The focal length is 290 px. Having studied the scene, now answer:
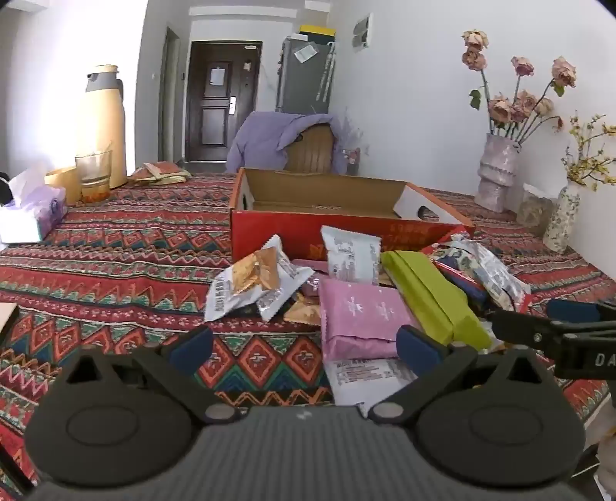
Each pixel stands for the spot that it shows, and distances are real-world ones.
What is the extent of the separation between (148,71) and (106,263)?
302.6cm

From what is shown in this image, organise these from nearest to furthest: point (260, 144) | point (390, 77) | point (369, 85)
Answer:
point (260, 144) < point (390, 77) < point (369, 85)

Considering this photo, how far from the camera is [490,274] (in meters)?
0.286

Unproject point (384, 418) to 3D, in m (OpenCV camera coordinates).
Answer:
(0.017, 0.035, 0.054)

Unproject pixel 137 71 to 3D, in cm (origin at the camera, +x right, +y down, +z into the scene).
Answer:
(-156.2, -172.3, 191.4)

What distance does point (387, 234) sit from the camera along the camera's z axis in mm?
332

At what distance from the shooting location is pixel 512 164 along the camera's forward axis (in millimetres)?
678

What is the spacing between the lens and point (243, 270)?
0.266 m

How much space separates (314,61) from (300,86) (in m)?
0.331

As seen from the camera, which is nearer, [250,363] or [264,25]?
[250,363]

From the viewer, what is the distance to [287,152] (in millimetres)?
1268

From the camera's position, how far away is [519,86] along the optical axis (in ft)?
2.097

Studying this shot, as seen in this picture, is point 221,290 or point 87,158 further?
point 87,158

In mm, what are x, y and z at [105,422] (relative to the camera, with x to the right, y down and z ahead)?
(-42, 34, 41)

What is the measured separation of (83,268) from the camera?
277 mm

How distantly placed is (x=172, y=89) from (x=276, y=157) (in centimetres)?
321.1

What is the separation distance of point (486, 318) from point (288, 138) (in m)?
1.168

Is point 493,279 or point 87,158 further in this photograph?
point 87,158

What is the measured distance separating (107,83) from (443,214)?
0.761 m

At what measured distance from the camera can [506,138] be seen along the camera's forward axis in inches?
25.63

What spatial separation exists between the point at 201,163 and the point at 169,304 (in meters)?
4.497

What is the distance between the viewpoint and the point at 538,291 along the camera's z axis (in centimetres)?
34.0

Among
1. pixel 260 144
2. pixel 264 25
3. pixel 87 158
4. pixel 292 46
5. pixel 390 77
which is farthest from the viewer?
pixel 264 25
